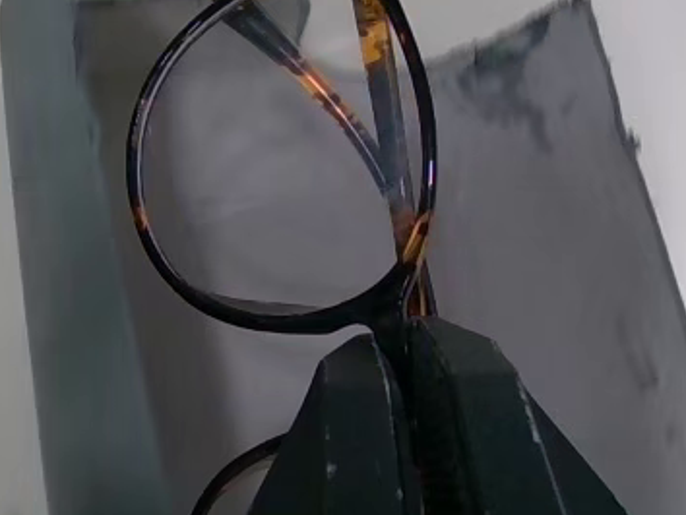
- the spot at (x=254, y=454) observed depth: 14.0 centimeters.
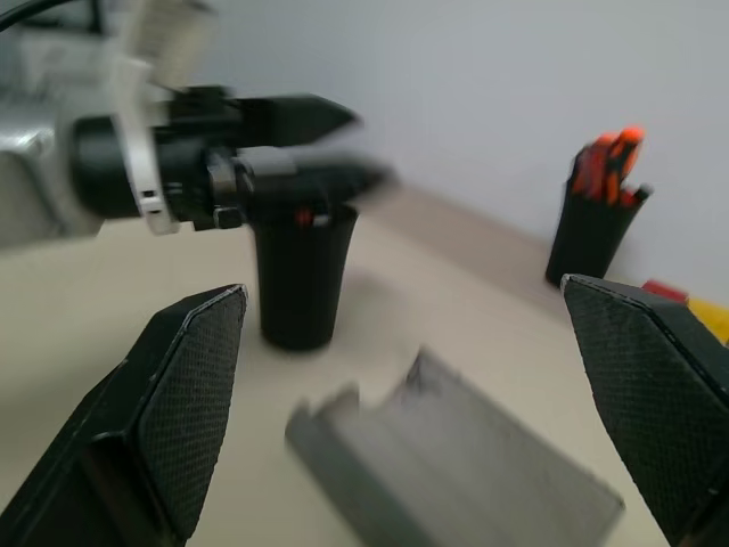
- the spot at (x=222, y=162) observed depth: 22.3 centimeters.
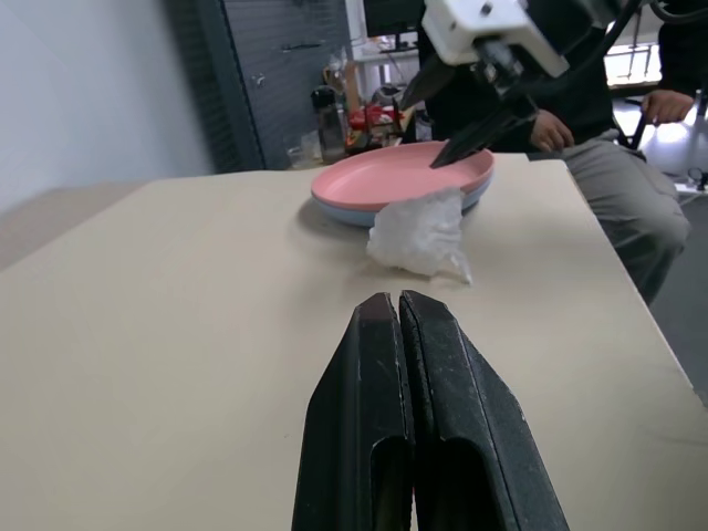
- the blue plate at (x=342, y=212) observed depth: 41.8 centimeters.
